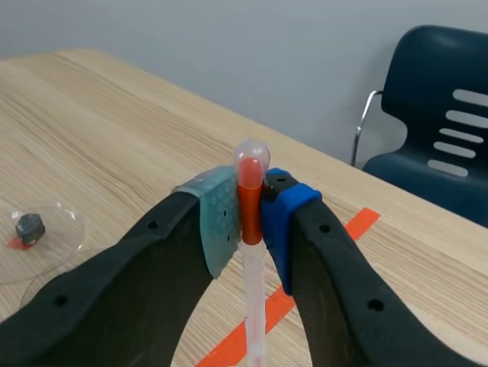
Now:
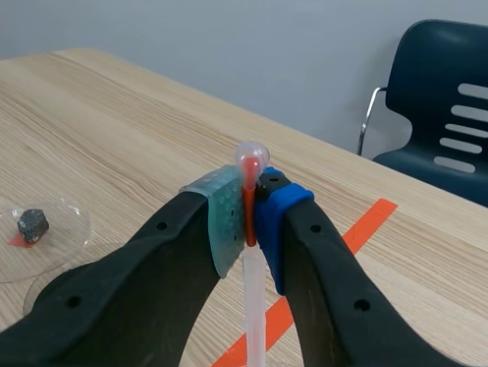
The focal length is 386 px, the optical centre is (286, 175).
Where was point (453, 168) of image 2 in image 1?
[446, 172]
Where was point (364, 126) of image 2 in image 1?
[359, 128]
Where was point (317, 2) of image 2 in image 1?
[316, 5]
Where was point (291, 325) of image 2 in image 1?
[269, 330]
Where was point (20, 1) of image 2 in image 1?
out of view
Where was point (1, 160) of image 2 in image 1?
[1, 163]
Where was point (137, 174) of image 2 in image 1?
[132, 179]
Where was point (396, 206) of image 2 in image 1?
[378, 215]
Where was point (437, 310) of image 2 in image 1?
hidden
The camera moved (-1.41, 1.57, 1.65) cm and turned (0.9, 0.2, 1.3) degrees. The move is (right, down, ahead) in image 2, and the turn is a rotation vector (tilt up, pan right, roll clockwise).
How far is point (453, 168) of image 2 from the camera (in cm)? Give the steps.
Match in image 1: (446, 172)
Lens distortion: small
With the camera's turn undone = (446, 172) rotated by (-0.9, -0.2, -1.3) degrees = (444, 174)
Parallax in x = 444 - 453 = -9 px, too small to triangulate
Estimated depth ~ 100.5 cm
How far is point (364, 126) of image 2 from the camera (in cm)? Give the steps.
Match in image 1: (359, 128)
Lens distortion: small
With the camera's turn undone = (359, 128) rotated by (-0.9, -0.2, -1.3) degrees = (356, 133)
Parallax in x = 356 - 364 = -8 px, too small to triangulate
Estimated depth ~ 97.0 cm
